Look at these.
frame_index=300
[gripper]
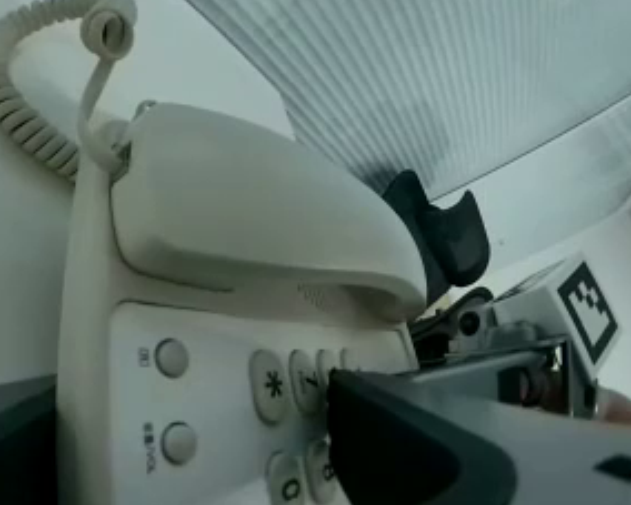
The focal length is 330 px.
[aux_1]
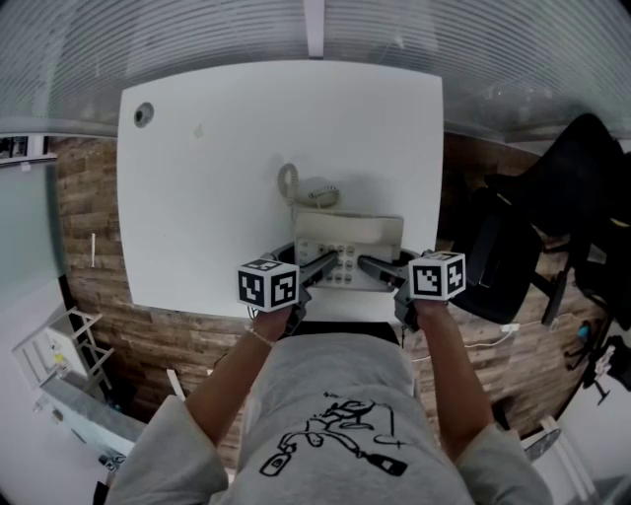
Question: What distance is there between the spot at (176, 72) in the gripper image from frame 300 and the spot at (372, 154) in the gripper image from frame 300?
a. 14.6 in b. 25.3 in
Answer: b.

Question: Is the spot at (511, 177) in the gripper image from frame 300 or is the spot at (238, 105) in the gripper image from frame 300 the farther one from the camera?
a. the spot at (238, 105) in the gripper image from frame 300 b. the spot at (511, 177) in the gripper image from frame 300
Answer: b.

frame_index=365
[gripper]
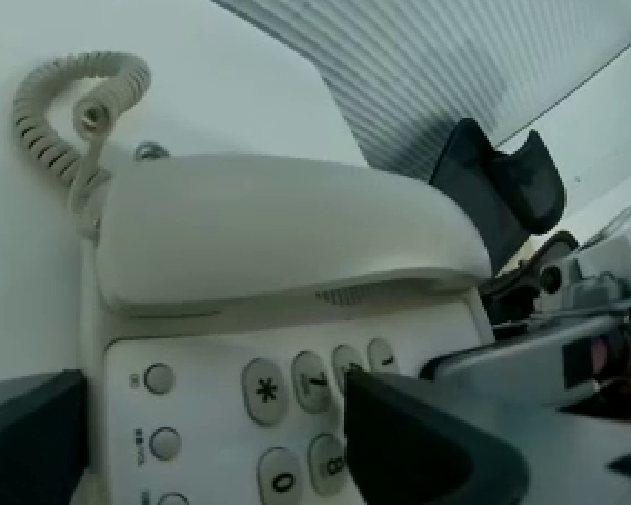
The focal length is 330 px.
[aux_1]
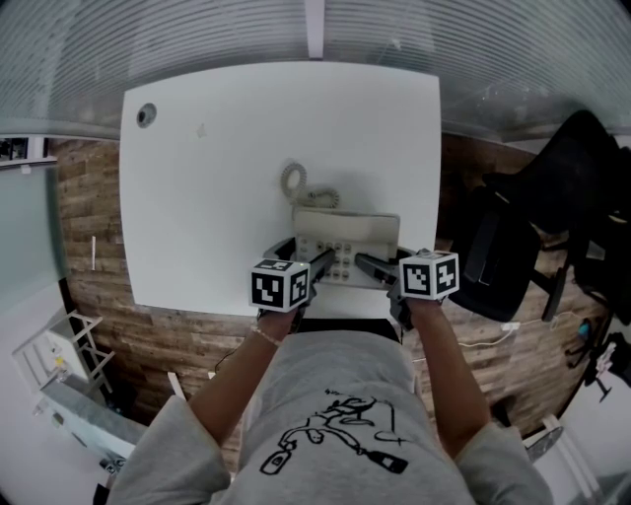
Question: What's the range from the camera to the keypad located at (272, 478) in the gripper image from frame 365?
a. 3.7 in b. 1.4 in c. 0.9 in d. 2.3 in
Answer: a.

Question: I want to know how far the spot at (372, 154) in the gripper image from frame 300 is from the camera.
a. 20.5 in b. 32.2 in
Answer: b.

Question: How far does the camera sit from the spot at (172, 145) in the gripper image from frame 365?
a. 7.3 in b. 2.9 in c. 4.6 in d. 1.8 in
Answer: a.

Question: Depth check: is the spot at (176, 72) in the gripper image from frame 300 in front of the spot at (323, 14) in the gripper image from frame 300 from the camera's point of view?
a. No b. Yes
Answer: b.

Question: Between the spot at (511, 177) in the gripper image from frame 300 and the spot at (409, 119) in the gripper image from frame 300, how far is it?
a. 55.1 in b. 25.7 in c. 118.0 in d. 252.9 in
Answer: b.

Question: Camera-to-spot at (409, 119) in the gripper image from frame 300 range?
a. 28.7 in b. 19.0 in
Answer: a.

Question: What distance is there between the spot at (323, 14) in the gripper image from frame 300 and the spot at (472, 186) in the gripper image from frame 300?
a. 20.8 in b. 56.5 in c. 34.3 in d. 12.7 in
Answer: c.

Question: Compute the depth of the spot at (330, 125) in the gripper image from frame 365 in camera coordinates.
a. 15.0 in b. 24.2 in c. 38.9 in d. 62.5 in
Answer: a.

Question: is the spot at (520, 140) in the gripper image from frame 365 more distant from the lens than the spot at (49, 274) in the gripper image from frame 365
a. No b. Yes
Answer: b.

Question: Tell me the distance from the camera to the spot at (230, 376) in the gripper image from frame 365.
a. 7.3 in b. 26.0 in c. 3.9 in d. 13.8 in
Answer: c.

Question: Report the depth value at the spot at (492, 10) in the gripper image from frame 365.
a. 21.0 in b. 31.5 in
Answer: a.

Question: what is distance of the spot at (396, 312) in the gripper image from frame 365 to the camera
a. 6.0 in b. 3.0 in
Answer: a.

